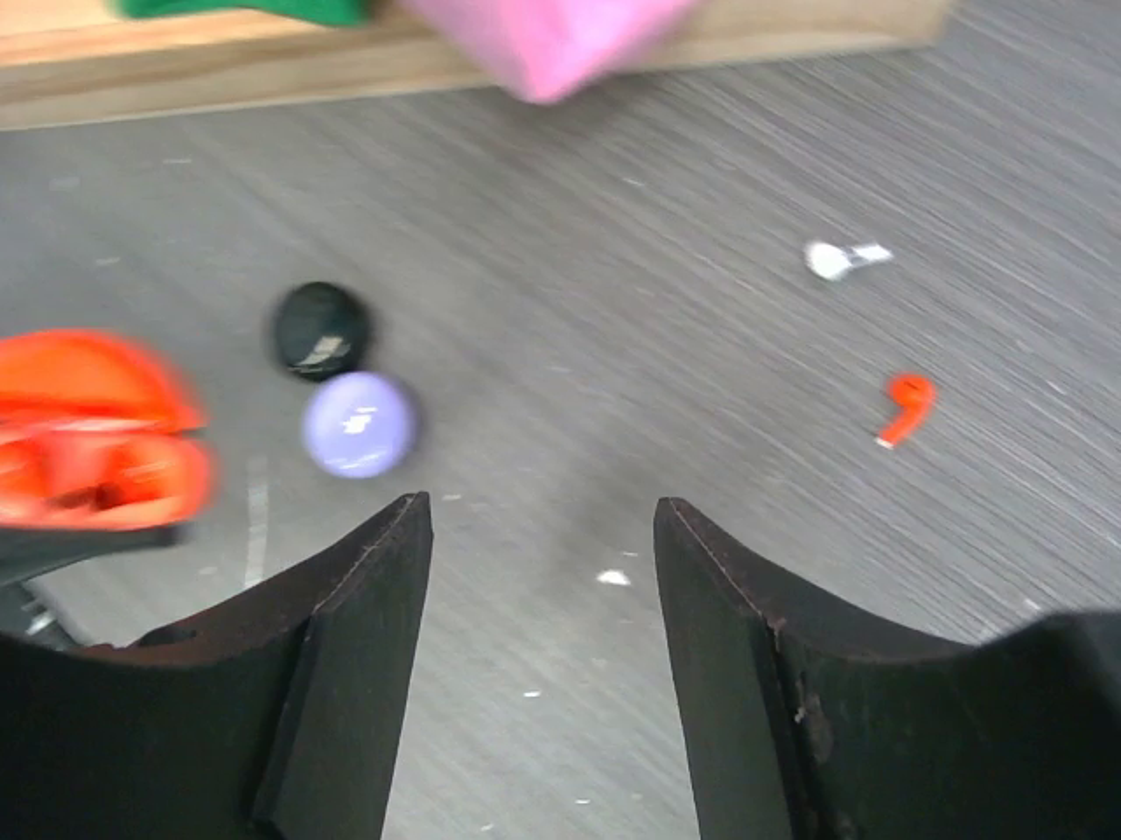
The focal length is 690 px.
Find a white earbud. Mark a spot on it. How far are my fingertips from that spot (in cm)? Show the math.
Where the fingertips would meet: at (540, 510), depth ≈ 14.9 cm
White earbud: at (831, 261), depth ≈ 29.9 cm
Forward = object depth - fingertip depth = 29.9 - 14.9 = 15.0 cm
Right of the fingertips ≈ 12.4 cm
Down from the fingertips ≈ -9.0 cm
Straight-line distance = sqrt(forward^2 + right^2 + down^2) = sqrt(15.0^2 + 12.4^2 + (-9.0)^2) = 21.4 cm
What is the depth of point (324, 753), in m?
0.082
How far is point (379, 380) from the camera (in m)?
0.314
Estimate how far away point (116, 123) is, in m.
0.374
